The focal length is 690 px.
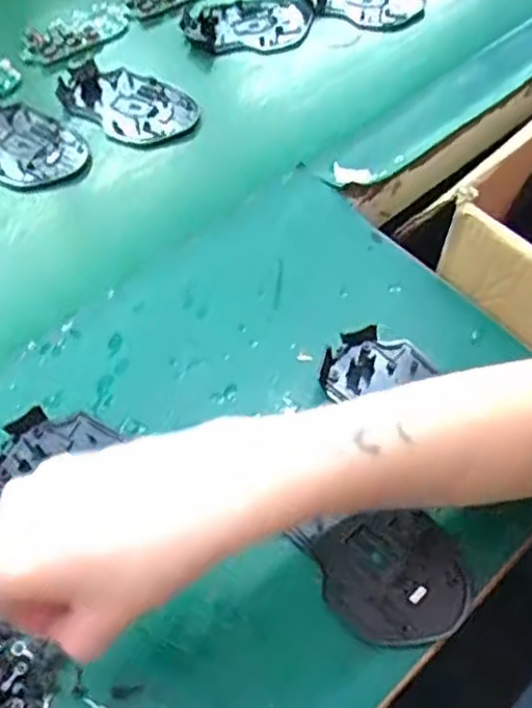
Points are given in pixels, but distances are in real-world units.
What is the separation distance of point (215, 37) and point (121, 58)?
0.278ft

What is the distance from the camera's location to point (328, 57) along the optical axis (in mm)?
637

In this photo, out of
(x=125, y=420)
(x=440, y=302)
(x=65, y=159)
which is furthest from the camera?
(x=65, y=159)

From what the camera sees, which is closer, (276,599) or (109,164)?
(276,599)

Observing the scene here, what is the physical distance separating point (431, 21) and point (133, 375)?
45.8 centimetres

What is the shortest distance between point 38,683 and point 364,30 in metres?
0.59

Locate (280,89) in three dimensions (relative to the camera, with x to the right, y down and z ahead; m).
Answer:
(0.012, -0.225, 0.602)

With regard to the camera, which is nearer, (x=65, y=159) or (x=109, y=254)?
(x=109, y=254)

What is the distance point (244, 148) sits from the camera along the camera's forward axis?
1.851 feet

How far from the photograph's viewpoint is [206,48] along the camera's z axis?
0.62 meters

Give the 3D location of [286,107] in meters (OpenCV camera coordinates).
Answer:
(0.018, -0.210, 0.600)

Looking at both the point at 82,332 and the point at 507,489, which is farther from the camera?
the point at 82,332

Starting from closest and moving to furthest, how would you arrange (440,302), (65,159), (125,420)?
(125,420) < (440,302) < (65,159)

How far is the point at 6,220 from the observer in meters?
0.51

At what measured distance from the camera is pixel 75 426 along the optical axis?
0.41m

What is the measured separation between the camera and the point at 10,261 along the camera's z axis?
492 millimetres

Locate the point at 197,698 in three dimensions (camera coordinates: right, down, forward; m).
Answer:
(-0.034, 0.172, 0.337)

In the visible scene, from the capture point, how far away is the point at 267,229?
0.49 meters

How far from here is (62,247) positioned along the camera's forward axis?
49.6 cm

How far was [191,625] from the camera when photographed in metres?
0.36

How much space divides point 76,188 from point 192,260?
119 mm

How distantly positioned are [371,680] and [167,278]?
0.28 m

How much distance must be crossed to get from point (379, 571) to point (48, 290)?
285mm
